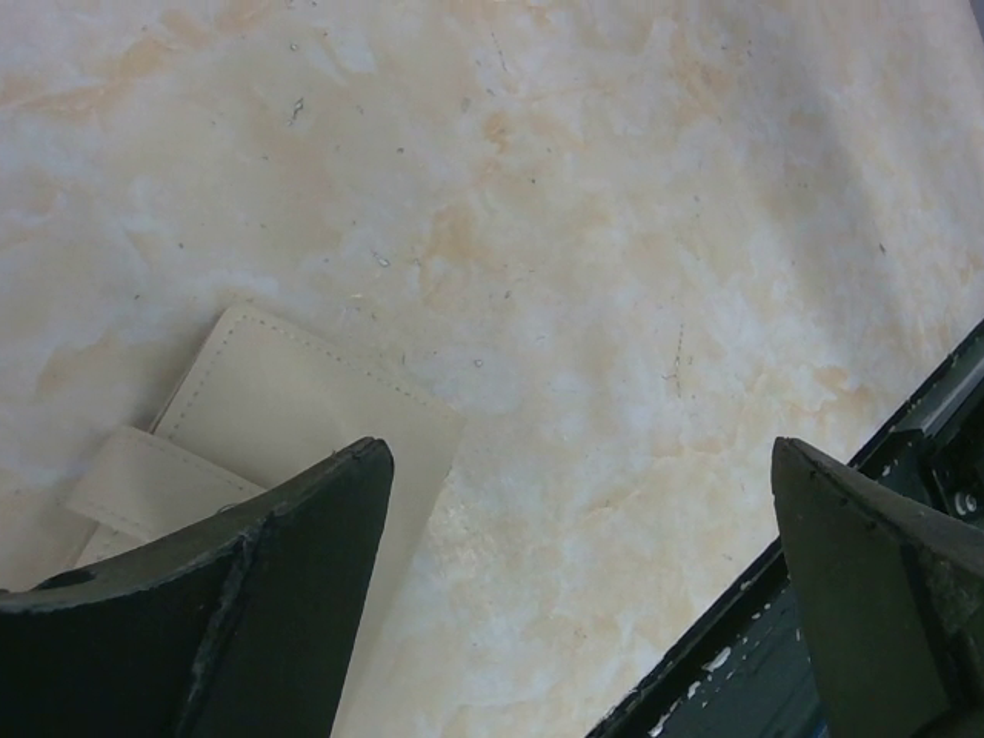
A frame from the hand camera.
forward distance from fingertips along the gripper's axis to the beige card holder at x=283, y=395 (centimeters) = 2.3
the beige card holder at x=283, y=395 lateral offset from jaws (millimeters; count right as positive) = -76
